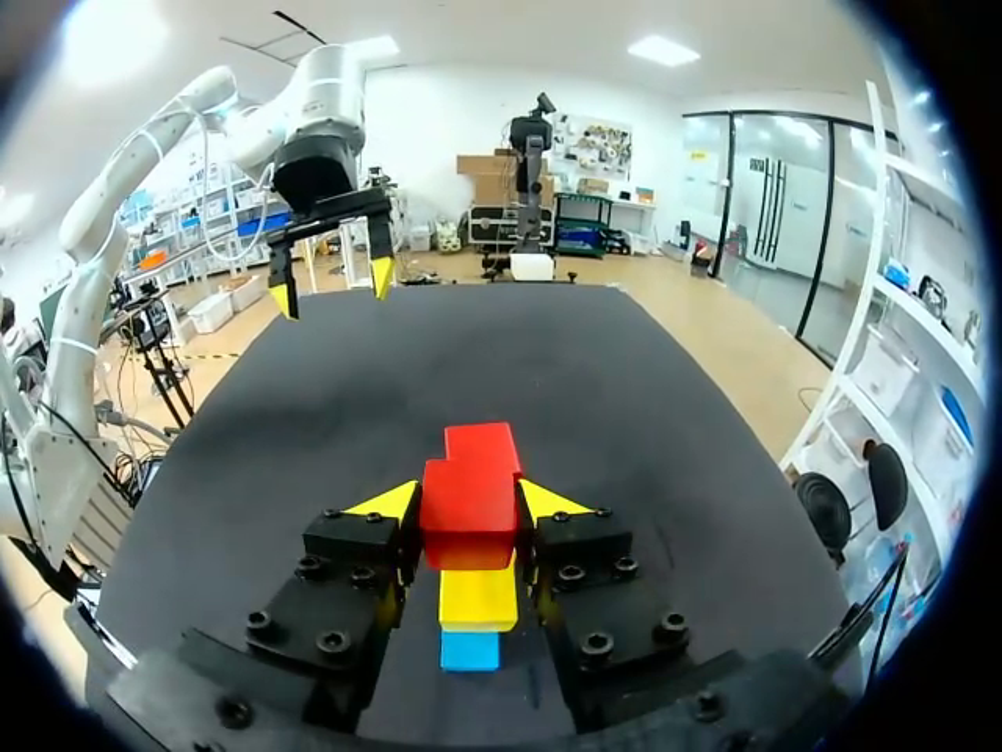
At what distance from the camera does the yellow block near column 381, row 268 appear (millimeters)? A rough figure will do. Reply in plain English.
Along the camera's viewing axis, the yellow block near column 381, row 268 is 284mm out.
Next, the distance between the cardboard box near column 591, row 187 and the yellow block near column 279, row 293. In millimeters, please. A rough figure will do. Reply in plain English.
The estimated distance from the yellow block near column 279, row 293 to the cardboard box near column 591, row 187 is 4460mm.
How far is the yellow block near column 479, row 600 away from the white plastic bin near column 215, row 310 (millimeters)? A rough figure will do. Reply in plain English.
The vector from the yellow block near column 479, row 600 to the white plastic bin near column 215, row 310 has a length of 3123mm.
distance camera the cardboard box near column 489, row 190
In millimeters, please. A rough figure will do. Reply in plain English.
The distance between the camera and the cardboard box near column 489, row 190 comes out to 3448mm.
